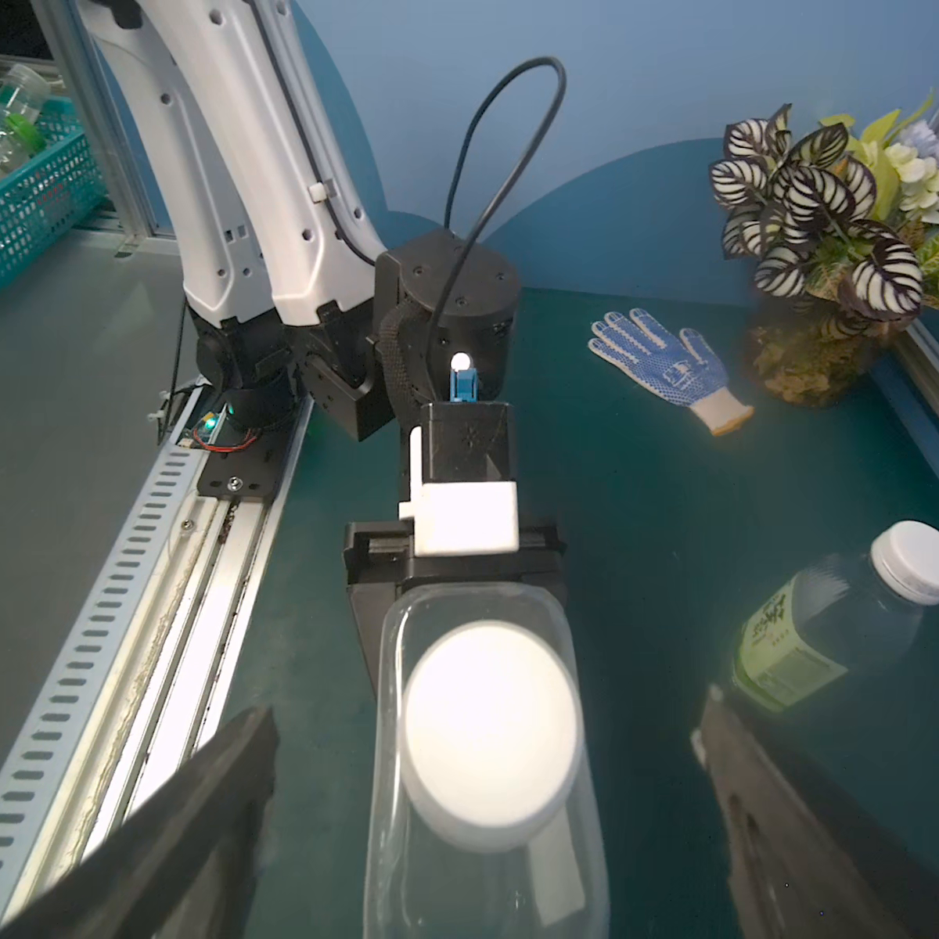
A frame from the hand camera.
From the camera's view, does the slim bottle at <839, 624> sit left or right of the gripper?
right

Tell me: right or left, which direction moves the gripper toward the white bottle cap at <917, 559>?
right

